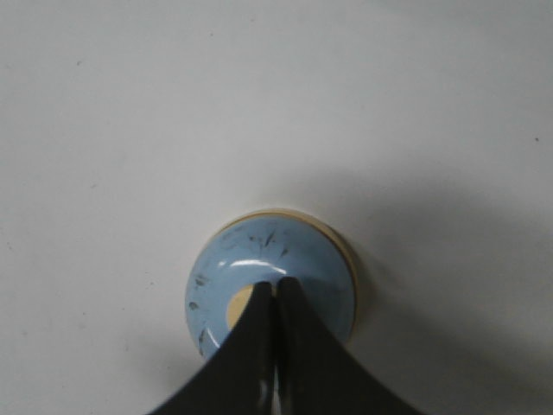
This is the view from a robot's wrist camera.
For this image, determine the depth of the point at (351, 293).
0.14m.
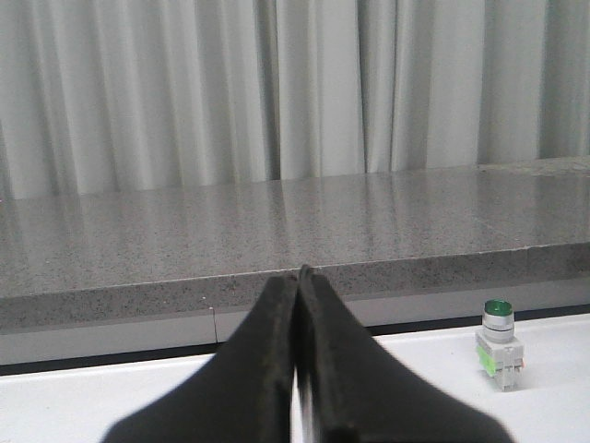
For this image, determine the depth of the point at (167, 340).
0.54m.
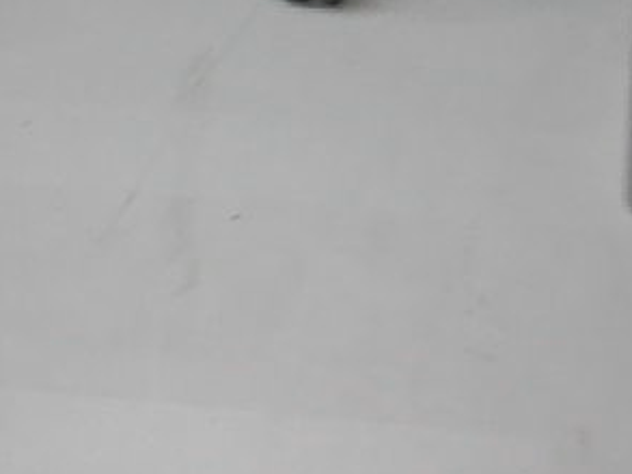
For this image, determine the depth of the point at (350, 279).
0.33m.
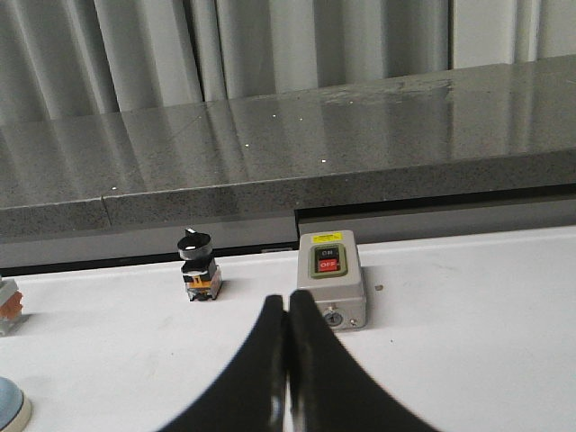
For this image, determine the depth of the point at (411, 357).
0.35m.
